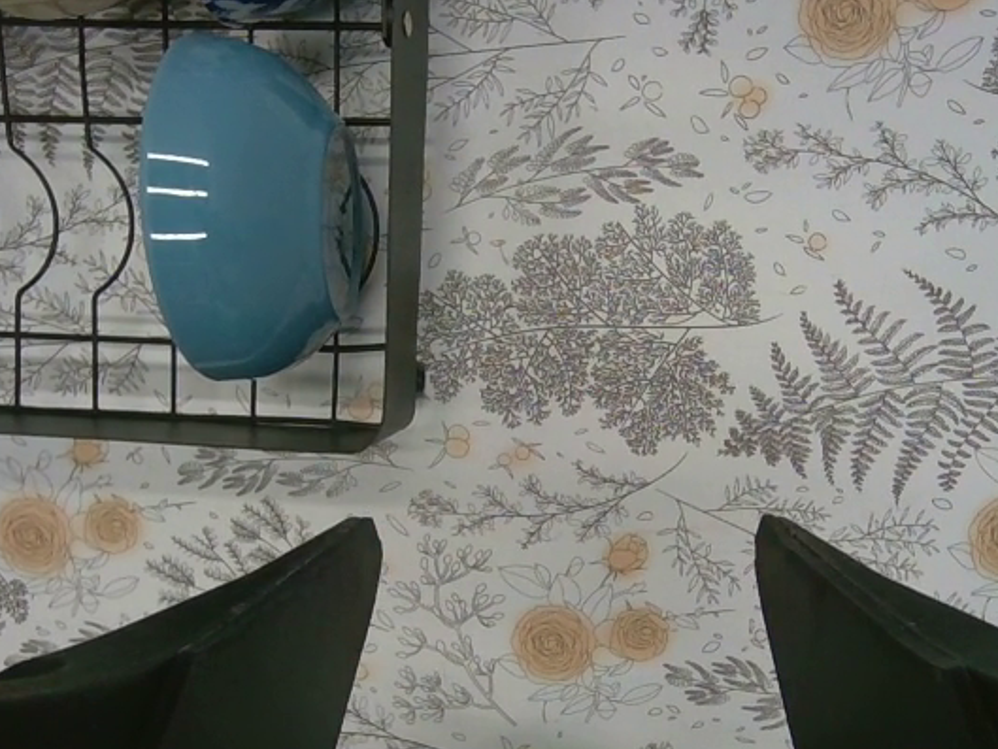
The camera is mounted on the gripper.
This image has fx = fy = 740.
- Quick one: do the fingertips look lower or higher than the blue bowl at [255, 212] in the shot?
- lower
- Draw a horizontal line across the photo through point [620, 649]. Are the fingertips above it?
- yes
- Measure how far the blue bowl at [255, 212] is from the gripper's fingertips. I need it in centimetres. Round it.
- roughly 15 cm
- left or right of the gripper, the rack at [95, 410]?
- left
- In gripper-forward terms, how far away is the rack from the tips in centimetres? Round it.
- roughly 14 cm
